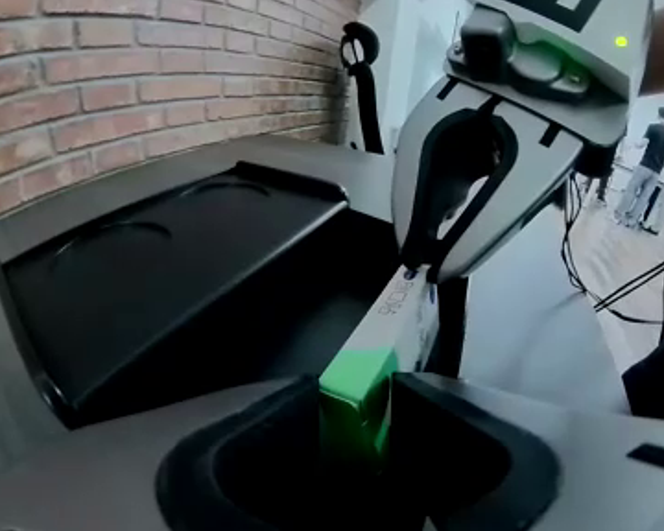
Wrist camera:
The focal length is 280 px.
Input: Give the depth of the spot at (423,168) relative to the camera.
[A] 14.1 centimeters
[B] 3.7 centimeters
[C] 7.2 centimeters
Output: [A] 14.1 centimeters
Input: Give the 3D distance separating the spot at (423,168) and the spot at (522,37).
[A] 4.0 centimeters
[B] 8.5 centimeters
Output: [B] 8.5 centimeters
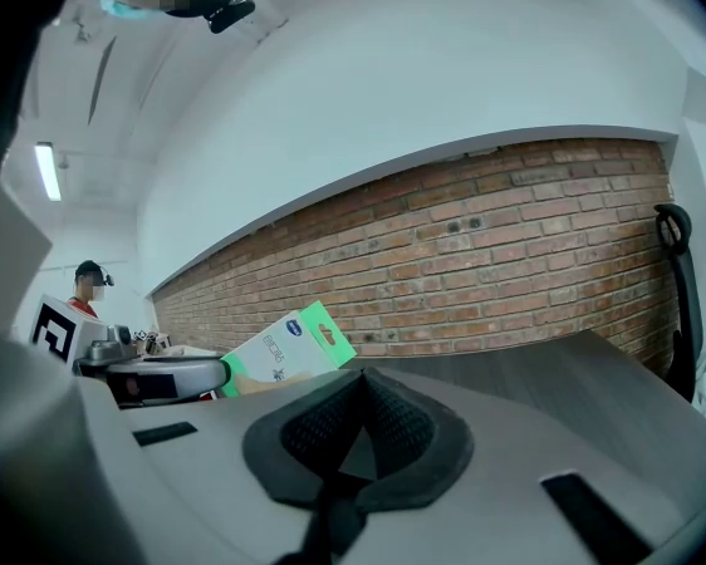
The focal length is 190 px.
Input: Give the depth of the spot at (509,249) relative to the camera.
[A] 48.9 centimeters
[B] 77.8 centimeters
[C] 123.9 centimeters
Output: [A] 48.9 centimeters
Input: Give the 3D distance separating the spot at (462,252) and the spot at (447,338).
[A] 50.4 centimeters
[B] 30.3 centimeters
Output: [B] 30.3 centimeters
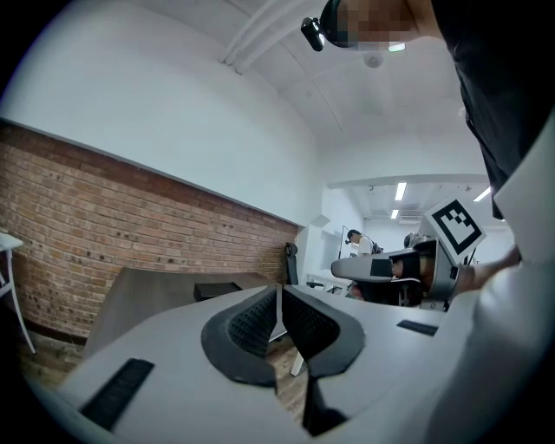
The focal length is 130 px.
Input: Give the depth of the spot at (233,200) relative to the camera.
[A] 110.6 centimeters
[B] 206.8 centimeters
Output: [A] 110.6 centimeters
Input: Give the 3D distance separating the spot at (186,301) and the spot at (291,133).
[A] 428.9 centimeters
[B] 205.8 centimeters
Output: [B] 205.8 centimeters
